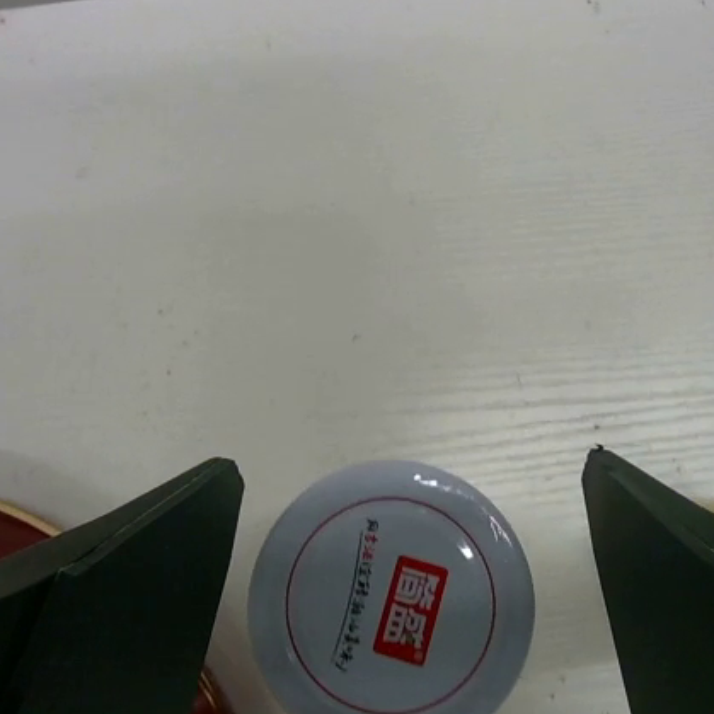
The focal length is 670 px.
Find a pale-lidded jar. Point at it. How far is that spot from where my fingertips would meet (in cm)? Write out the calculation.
Where the fingertips would meet: pixel (409, 471), depth ≈ 14.9 cm
Pale-lidded jar: pixel (392, 605), depth ≈ 14.0 cm
Forward = object depth − fingertip depth = 14.0 − 14.9 = -0.9 cm
Right of the fingertips ≈ -0.3 cm
Down from the fingertips ≈ 2.7 cm
Straight-line distance = √(forward² + right² + down²) = √((-0.9)² + (-0.3)² + 2.7²) = 2.9 cm
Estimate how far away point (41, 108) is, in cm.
27.4
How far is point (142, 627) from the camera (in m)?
0.10
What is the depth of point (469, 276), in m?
0.25
